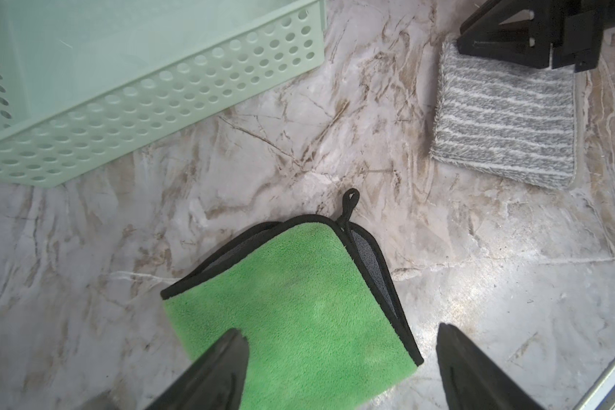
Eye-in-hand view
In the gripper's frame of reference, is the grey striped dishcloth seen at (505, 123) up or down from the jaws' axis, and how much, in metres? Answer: 0.04 metres up
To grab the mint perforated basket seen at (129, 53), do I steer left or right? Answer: left
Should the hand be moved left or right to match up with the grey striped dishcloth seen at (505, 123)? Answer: right
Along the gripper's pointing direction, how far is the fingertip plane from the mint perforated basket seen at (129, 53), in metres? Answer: 0.24 metres
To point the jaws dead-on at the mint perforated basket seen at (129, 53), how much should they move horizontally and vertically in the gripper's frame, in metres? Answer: 0.23 metres left, then 0.10 metres up
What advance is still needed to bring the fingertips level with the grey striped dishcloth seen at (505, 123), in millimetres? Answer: 180 millimetres
